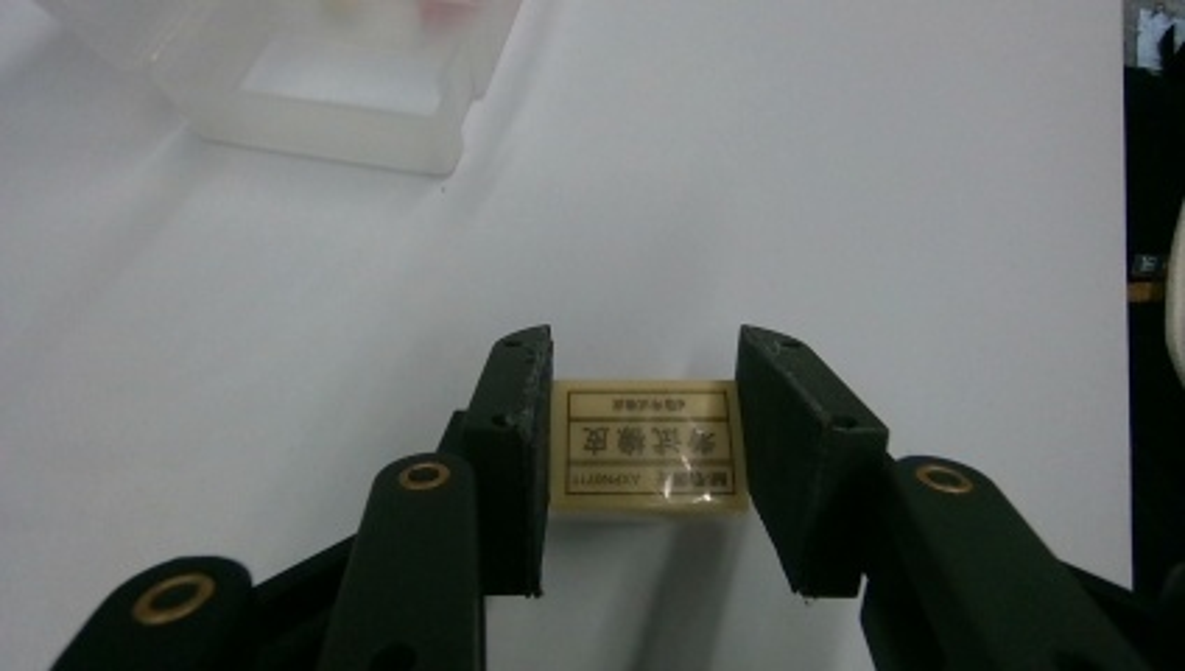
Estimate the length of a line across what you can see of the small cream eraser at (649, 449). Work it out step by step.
Physical size ≈ 2.1 cm
Opposite edges: (649, 381), (649, 510)
Apparent size = 510 − 381 = 129 px
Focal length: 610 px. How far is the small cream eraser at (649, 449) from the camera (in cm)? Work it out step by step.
Distance = focal length × physical size / apparent size = 610 × 2.1 / 129 = 9.9 cm
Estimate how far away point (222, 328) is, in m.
0.136
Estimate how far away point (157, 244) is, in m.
0.146
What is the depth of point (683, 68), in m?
0.173
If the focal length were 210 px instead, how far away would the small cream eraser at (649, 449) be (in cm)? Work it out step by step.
Distance = focal length × physical size / apparent size = 210 × 2.1 / 129 = 3.4 cm
